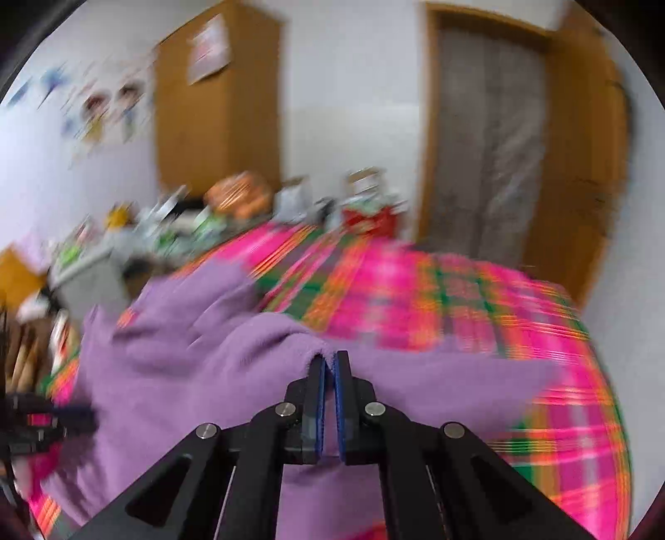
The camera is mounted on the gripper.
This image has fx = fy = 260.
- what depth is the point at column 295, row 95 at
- 135.1 centimetres.
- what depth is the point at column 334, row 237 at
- 55.3 centimetres.
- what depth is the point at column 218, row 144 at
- 112.8 centimetres.
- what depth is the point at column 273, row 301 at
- 34.2 centimetres.
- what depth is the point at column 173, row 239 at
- 93.0 centimetres.
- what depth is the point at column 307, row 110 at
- 139.0 centimetres.
